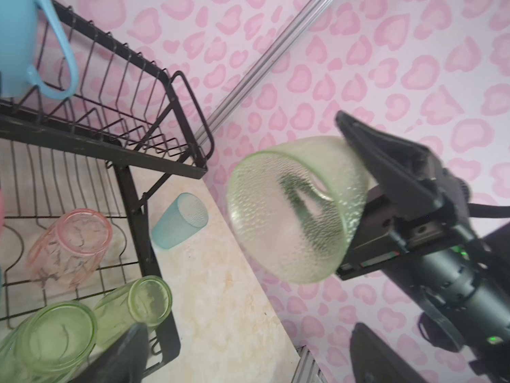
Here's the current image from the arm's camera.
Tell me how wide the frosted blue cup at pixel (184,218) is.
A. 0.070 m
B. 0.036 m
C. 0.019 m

A.

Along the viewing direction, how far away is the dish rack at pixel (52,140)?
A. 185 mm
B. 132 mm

A.

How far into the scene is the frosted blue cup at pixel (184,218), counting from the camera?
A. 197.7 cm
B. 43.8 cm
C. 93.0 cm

B.

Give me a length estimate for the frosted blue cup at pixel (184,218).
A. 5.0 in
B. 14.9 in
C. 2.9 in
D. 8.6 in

A.

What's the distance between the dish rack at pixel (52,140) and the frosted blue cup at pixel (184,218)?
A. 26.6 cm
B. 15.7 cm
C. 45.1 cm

A.

